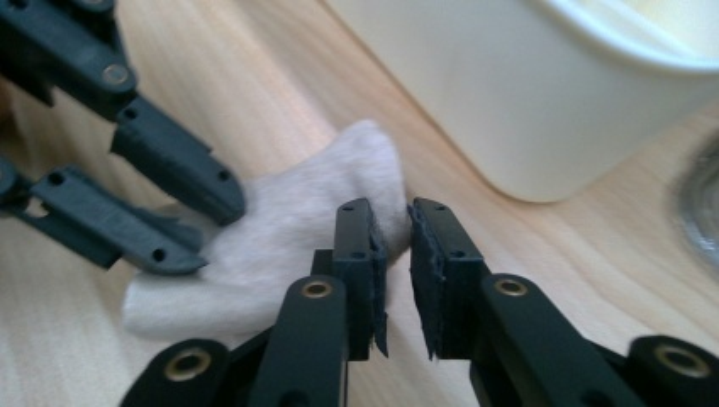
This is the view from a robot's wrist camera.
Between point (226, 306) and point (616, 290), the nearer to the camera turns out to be point (226, 306).
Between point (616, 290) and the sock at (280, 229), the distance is 12 centimeters.
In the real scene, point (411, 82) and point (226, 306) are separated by 12 centimeters, point to point.
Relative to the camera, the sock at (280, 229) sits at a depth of 9 centimeters.
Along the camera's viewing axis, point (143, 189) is 14 centimeters out.
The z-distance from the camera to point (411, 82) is 16 centimeters.
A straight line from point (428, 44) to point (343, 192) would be 8 centimeters long.
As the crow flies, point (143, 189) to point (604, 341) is 18 centimeters.
